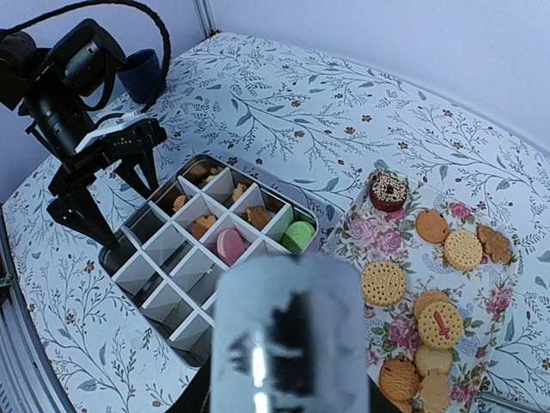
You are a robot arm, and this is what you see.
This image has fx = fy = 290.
1. Would the pink cookie remain out ahead of the end effector after it moves 30 cm forward? Format: JSON
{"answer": false}
2. You're trying to reach the pink cookie. Move left or right? Format: JSON
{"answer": "left"}
3. How much left-right adjustment before the fingers are lined up with the floral tray near (369, 234)? I need it in centimeters. Format: JSON Count right as positive.
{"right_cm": 10.4}
4. How far in the gripper's pointing direction does the floral tray near (369, 234) lie beyond the fingertips? I need it in centimeters. Format: JSON
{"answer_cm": 20.6}
